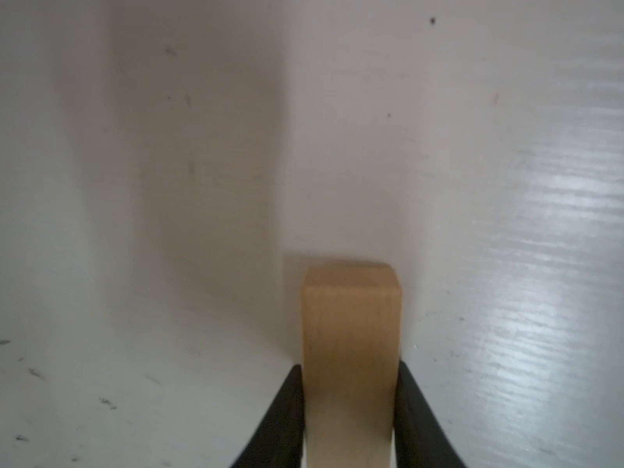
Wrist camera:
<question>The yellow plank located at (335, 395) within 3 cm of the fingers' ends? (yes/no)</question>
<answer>Yes</answer>
